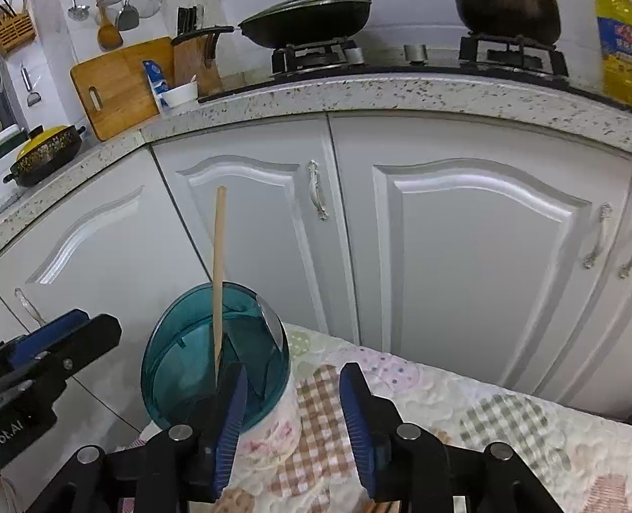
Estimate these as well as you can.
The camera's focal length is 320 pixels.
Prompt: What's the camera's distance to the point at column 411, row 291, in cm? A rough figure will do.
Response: Approximately 55 cm.

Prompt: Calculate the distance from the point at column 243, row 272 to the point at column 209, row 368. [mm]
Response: Approximately 534 mm.

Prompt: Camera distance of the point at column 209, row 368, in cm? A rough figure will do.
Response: Approximately 25 cm.

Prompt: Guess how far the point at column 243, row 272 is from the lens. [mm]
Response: Approximately 774 mm.

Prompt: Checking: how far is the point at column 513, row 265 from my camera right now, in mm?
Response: Approximately 414 mm.

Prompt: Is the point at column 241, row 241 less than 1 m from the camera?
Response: Yes.

